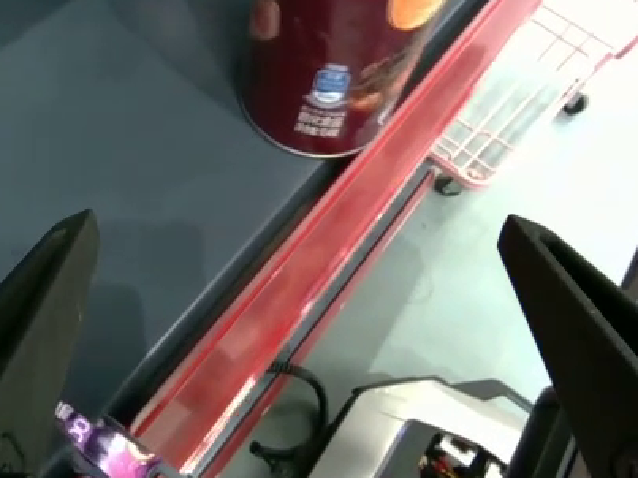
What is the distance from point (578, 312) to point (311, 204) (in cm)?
12.9

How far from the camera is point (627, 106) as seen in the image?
65.69 inches

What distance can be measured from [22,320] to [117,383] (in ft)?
0.284

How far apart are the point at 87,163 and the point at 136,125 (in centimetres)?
2.6

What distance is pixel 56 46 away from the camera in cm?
22.0

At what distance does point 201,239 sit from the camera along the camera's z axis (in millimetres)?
193

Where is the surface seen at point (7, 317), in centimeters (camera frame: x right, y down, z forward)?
(-5.4, 1.4, 8.5)

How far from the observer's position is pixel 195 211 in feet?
0.651

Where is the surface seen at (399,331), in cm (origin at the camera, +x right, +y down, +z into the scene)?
(17.7, 21.0, 119.7)

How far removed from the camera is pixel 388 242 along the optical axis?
4.111ft

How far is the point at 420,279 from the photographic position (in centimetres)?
126.8

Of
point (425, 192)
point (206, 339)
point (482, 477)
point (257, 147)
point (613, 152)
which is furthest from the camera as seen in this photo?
point (613, 152)

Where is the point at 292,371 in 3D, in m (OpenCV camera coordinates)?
(-0.056, 0.265, 1.036)

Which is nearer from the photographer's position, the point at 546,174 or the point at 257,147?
the point at 257,147

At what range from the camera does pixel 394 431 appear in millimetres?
909

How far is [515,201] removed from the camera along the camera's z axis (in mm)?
1418

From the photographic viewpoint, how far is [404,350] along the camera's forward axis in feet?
3.864

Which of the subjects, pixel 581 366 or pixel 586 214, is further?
pixel 586 214

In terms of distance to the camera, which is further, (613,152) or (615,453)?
(613,152)

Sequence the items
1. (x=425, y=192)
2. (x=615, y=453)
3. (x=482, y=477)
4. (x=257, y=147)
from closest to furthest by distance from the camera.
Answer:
(x=615, y=453) < (x=257, y=147) < (x=482, y=477) < (x=425, y=192)

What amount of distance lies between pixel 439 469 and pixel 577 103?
1.170m

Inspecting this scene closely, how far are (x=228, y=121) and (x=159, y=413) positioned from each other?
4.79 inches

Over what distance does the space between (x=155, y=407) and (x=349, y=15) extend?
0.136m
